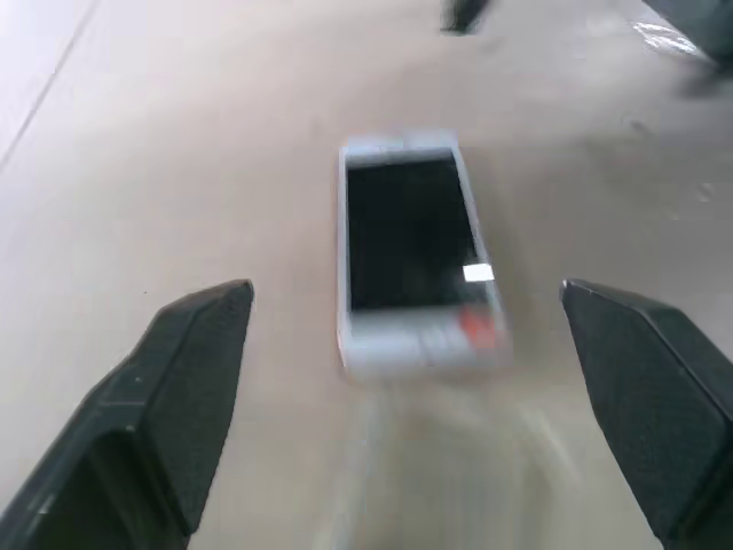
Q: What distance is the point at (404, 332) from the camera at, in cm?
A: The camera is 14.9 cm from the point at (404, 332).
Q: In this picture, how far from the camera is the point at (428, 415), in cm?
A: Depth: 13.3 cm.
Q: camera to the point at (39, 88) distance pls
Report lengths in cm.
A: 24.6 cm or so.
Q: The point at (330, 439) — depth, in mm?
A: It's 128 mm away.
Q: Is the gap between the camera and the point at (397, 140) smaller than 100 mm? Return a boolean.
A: False
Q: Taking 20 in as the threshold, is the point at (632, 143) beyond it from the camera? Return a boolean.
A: False
